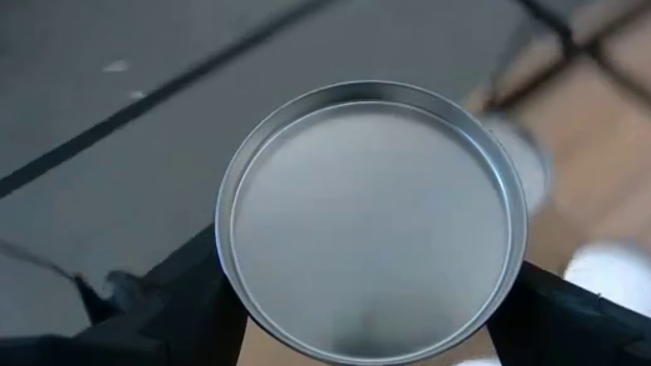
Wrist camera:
Distance of pixel (324,192) relative to pixel (500,297)? Use centimeters.
4.4 cm

If I drew a straight line from pixel (519,206) to pixel (314,210), how long would it be? Use centimeters.
4.6 cm

How far is it from pixel (449,196) over to pixel (90,69)? Use centimeters.
182.1 cm

Could you estimate how far pixel (324,192) is from the camera? Use centimeters.
9.4 cm

please estimate depth for pixel (424,129)
Use centimeters.
9.8 cm

Does pixel (314,210) lie farther from the camera than pixel (90,69)?
no

Is pixel (519,206) more than 20 cm from where the picture was taken?
no

